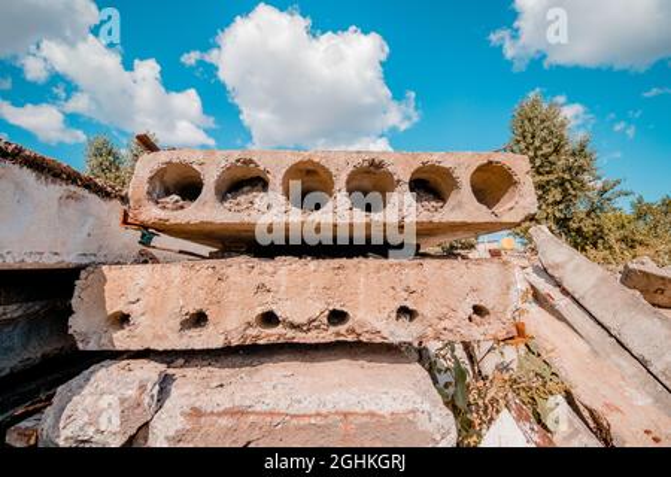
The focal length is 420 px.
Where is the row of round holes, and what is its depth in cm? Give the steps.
Pixel: (275, 319)
Opposite edges: (114, 322), (486, 313)
Span in pixels = √((486 - 114)² + (322 - 313)²) = 372 px
Physical span ≈ 101.0 cm
Depth = focal length · physical span / span in pixels = 420 · 101.0 / 372 = 114.0 cm
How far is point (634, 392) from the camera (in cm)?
144.5
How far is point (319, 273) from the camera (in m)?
1.090
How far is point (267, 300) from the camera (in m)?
1.085
